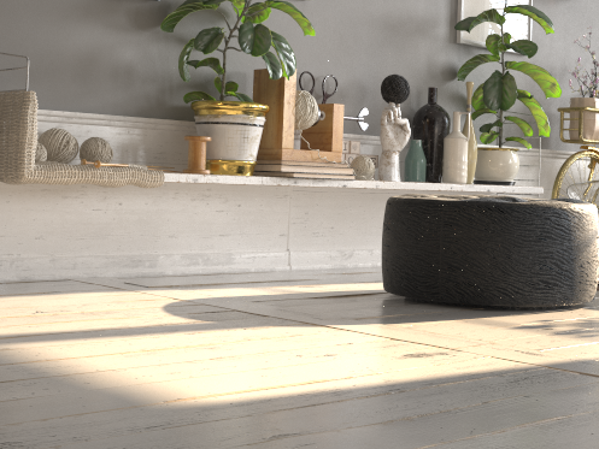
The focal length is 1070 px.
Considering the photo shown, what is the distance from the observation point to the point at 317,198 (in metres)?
4.68

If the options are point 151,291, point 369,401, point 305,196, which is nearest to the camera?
point 369,401

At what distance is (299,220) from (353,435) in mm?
3004

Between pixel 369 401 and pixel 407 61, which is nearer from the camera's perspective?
pixel 369 401

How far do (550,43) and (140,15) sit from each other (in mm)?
2602

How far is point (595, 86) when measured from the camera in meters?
5.74

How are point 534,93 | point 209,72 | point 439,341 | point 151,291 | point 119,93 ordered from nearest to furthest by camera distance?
point 439,341 < point 151,291 < point 119,93 < point 209,72 < point 534,93

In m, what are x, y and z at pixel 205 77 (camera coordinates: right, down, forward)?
(-0.37, -0.59, 4.26)

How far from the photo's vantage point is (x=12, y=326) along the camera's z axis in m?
2.67

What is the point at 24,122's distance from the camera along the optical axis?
3.44 m

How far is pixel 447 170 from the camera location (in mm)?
4852

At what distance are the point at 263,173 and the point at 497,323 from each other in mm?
1513

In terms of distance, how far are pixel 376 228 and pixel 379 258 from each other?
138mm

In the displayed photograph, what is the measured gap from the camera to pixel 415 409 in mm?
1838

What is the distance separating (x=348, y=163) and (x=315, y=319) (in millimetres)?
1788

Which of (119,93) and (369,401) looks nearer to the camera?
(369,401)

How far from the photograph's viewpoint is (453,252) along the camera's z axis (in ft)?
10.8

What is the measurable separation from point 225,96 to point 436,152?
112 cm

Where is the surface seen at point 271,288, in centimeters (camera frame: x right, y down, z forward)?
(-10, 22, 380)

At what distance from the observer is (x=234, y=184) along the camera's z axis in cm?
438

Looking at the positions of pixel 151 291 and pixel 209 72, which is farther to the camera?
pixel 209 72

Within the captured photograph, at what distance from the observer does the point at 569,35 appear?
230 inches

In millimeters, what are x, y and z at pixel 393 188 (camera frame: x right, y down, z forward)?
(403, -155, 4554)
